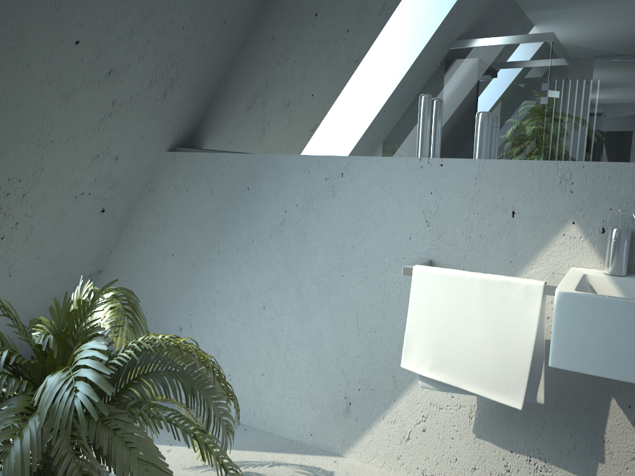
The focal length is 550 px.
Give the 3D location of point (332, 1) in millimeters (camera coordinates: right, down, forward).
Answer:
(58, -948, 2204)

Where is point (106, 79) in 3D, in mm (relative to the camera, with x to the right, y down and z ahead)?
(-786, -592, 2046)

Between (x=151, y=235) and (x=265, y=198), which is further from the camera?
(x=151, y=235)

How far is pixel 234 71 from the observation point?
8.15 ft

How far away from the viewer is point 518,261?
6.01 feet

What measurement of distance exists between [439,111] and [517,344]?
88cm

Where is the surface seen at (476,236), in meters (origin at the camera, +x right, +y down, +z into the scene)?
(0.55, -0.01, 1.89)

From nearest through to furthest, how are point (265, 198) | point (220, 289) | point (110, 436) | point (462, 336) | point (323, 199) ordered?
point (110, 436)
point (462, 336)
point (323, 199)
point (265, 198)
point (220, 289)

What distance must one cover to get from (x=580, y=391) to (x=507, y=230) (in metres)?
0.57

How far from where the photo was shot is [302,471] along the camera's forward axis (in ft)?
7.05

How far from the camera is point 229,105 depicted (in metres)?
2.52

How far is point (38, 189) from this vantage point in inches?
86.3

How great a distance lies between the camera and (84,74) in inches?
77.2

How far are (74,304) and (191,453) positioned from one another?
39.1 inches

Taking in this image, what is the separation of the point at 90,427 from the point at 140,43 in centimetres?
138

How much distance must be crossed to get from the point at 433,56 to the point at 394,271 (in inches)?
31.7

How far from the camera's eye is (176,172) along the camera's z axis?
2569 millimetres

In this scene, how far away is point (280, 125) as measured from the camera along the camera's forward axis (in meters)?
2.39

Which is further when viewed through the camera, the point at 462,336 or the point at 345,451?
the point at 345,451

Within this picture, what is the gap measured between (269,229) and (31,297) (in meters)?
1.25

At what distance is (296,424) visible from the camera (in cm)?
237

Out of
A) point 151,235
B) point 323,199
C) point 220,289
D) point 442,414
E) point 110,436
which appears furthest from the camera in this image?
point 151,235

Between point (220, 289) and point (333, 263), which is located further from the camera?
point (220, 289)
